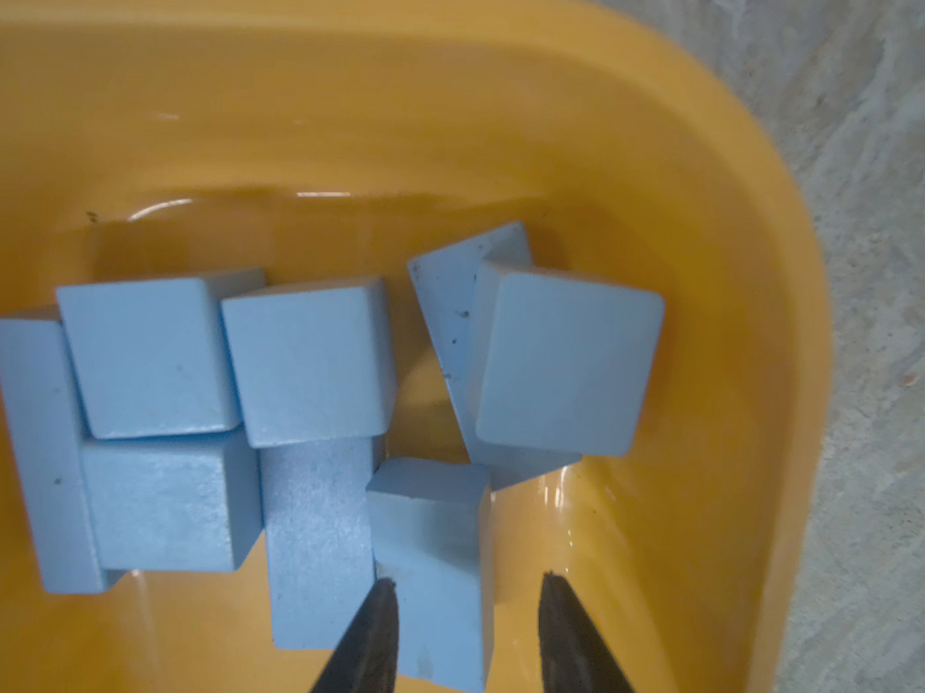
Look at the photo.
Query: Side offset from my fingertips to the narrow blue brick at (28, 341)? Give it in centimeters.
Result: left 9.0 centimeters
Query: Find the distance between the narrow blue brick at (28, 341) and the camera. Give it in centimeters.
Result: 9.0 centimeters
